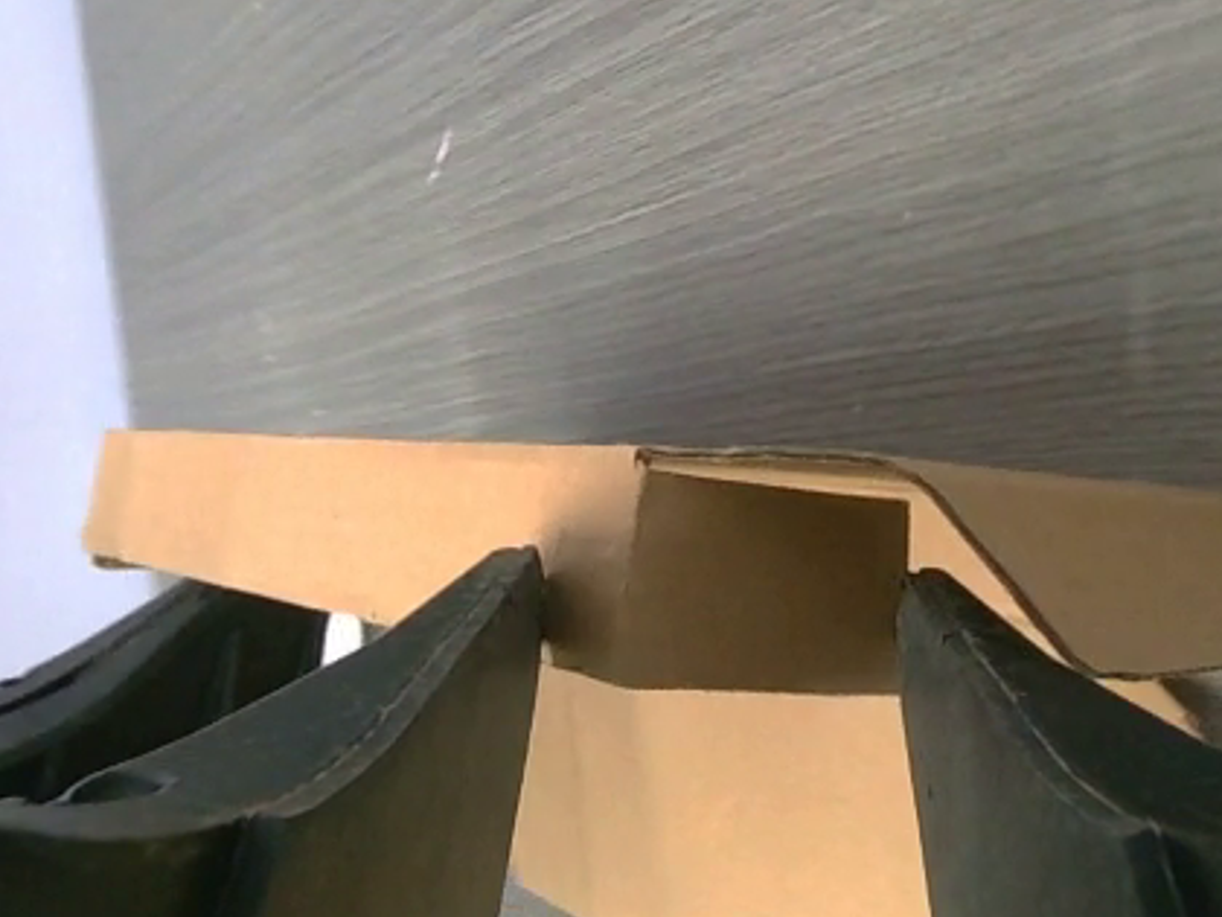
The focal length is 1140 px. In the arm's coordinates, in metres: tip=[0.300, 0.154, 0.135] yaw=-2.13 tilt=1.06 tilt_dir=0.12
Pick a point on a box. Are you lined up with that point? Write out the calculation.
Box: pixel (763, 839)
Spot straight below the gripper: (716, 581)
Gap right in the picture: about -0.110 m (measured in the arm's xy plane; from this camera angle, the point appears right of the landing spot)
Gap up in the picture: about -0.113 m
Picture right, in the arm's axes = (cos(yaw), sin(yaw)) = (cos(-2.13), sin(-2.13)) = (-0.531, -0.848)
Picture up, in the arm's axes = (-sin(yaw), cos(yaw)) = (0.848, -0.531)
Move = gap right * picture right + gap up * picture up = -0.110 * (-0.531, -0.848) + (-0.113) * (0.848, -0.531) = (-0.037, 0.153) m
Target = tip + move = (0.300, 0.154) + (-0.037, 0.153) = (0.263, 0.307) m
Length of the move = sqrt((-0.037)^2 + 0.153^2) = 0.157 m
Lined up (within 0.02 m)? 0.157 >= 0.02, so no
